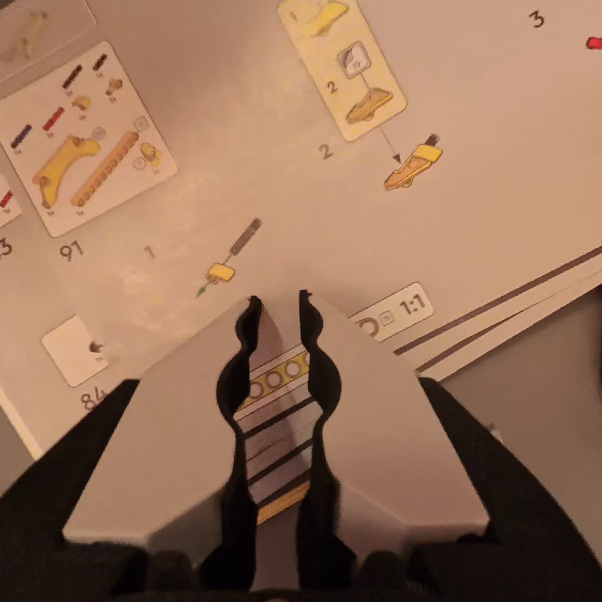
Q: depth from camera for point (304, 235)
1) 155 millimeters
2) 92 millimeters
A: 1
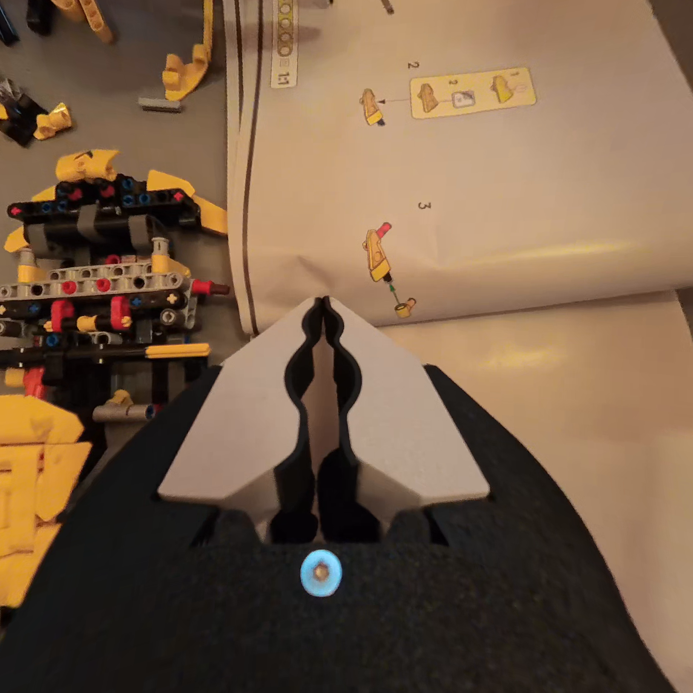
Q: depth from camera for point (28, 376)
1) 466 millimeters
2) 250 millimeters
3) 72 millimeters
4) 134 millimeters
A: 4
